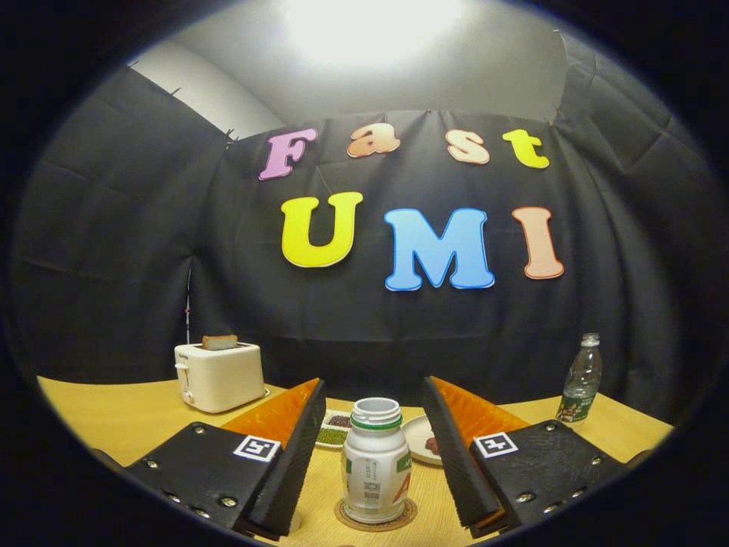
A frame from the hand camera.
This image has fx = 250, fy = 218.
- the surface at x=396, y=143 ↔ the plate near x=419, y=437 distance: 1.06 metres
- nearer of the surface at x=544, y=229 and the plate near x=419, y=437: The plate near x=419, y=437
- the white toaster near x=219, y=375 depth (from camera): 0.45 metres
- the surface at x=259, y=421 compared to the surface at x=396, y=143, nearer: The surface at x=259, y=421
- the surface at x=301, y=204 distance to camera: 0.93 metres
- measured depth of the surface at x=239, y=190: 1.07 metres
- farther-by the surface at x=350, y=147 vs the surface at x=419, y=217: 0.15 metres
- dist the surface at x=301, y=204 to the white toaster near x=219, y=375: 0.75 metres
